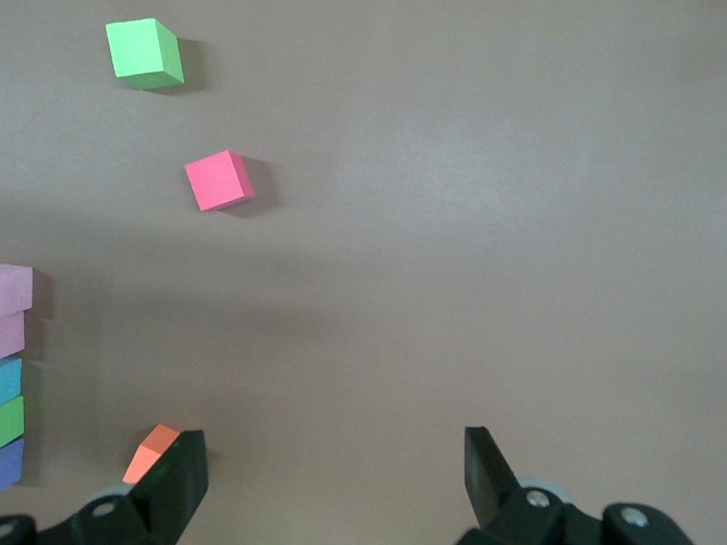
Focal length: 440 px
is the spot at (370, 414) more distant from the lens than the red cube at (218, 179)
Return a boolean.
True
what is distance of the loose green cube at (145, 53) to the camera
20.8 inches, roughly.
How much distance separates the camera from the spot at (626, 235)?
Looks like 24.2 inches.
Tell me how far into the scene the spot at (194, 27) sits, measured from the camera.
Somewhere near 22.9 inches.
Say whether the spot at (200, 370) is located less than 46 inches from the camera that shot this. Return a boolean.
True
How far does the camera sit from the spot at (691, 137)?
Approximately 23.3 inches.
